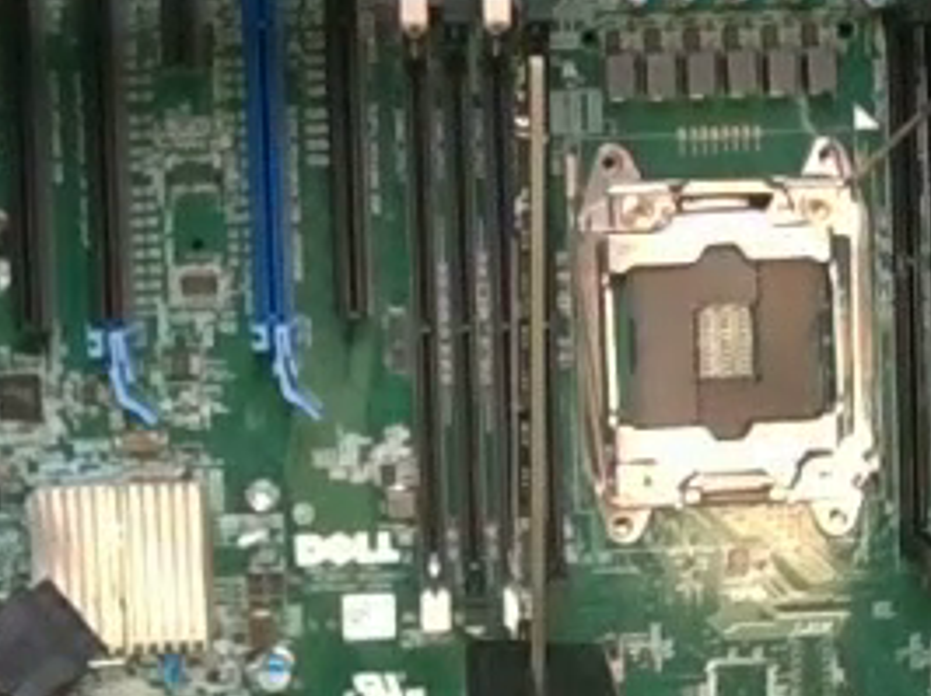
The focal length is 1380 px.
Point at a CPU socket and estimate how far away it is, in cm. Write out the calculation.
Location: (722, 288)
Edges: (719, 180), (729, 501)
Size in the image = sqrt((729 - 719)**2 + (501 - 180)**2) = 321 px
Physical size ~ 8.4 cm
Distance = focal length * physical size / size in the image = 1380 * 8.4 / 321 = 36.1 cm
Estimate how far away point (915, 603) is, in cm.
36.4
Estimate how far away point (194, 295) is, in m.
0.359
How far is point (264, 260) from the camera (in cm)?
35.1
